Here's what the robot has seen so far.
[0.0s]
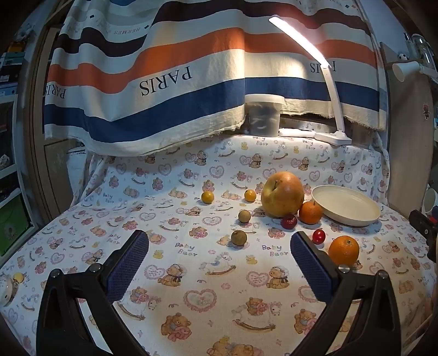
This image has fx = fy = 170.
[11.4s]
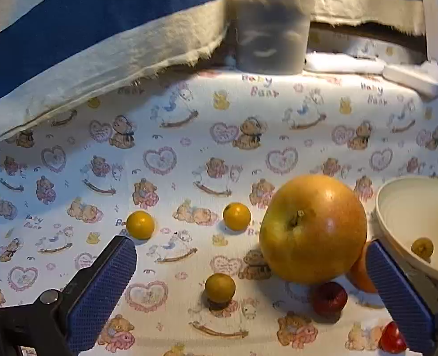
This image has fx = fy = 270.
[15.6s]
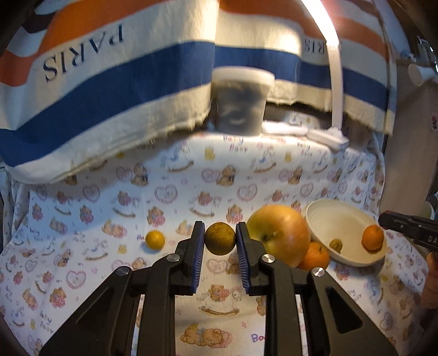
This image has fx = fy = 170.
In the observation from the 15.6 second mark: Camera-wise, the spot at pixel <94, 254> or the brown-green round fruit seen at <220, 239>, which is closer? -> brown-green round fruit seen at <220, 239>
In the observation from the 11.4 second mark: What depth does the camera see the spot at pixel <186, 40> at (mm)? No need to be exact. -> 214
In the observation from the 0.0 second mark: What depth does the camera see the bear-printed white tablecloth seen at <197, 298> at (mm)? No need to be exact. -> 153
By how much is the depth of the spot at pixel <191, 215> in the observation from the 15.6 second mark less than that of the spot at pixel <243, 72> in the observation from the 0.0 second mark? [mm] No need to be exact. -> 63
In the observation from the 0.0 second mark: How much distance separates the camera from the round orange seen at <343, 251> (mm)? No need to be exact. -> 163
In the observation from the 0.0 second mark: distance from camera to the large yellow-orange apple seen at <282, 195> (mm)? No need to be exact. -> 272
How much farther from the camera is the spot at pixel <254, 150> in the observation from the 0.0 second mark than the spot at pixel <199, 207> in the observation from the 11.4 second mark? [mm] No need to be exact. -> 85
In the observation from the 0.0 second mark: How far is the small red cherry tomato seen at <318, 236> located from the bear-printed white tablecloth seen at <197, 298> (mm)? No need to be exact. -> 203
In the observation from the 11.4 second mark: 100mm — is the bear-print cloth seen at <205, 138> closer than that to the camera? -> no
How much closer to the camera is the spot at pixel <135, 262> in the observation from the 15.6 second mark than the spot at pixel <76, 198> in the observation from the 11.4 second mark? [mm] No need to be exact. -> 104
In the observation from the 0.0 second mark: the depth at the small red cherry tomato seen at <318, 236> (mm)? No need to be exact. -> 224
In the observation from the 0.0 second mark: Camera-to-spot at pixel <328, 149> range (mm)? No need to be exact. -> 375
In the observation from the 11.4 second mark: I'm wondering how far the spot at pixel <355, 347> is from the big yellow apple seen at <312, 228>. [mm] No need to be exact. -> 99
